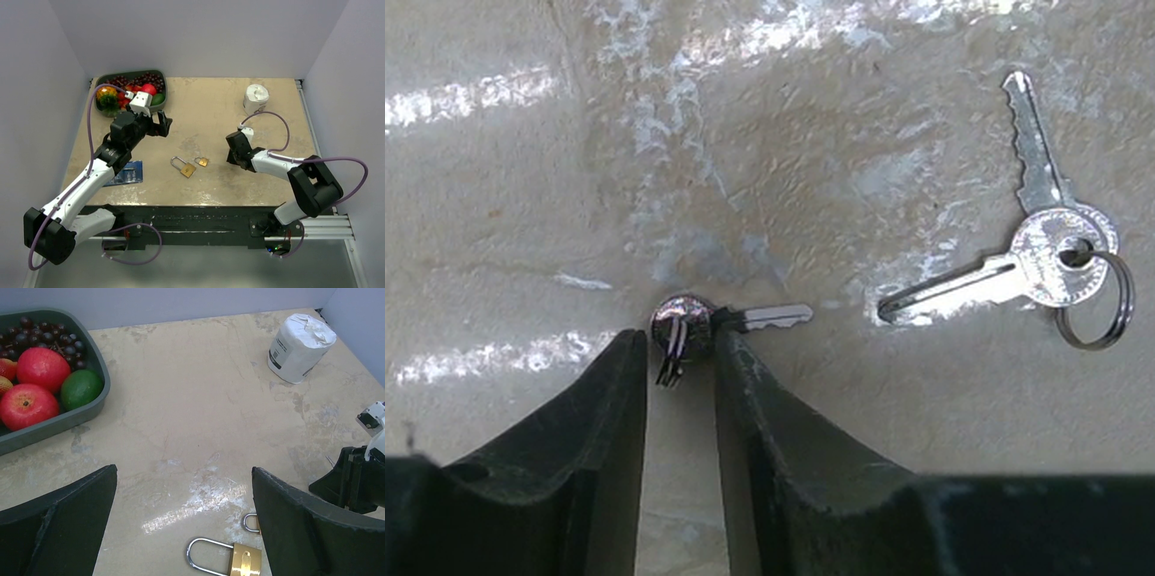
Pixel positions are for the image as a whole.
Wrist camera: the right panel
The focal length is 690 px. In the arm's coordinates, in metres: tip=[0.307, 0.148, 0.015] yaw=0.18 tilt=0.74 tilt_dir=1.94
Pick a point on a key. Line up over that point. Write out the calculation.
Key: pixel (704, 314)
Where the gripper would land: (680, 343)
Error right in the picture ≈ 0.005 m
Error up in the picture ≈ 0.006 m
Picture right, in the arm's axes = (cos(yaw), sin(yaw)) = (cos(0.18), sin(0.18)) = (0.984, 0.179)
Picture up, in the arm's axes = (-sin(yaw), cos(yaw)) = (-0.179, 0.984)
Move = error right * picture right + error up * picture up = 0.005 * (0.984, 0.179) + 0.006 * (-0.179, 0.984) = (0.004, 0.007) m
Target = tip + move = (0.307, 0.148) + (0.004, 0.007) = (0.311, 0.155) m
Distance to move = sqrt(0.004^2 + 0.007^2) = 0.008 m
Already lined up (within 0.02 m)? 0.008 < 0.02, so yes
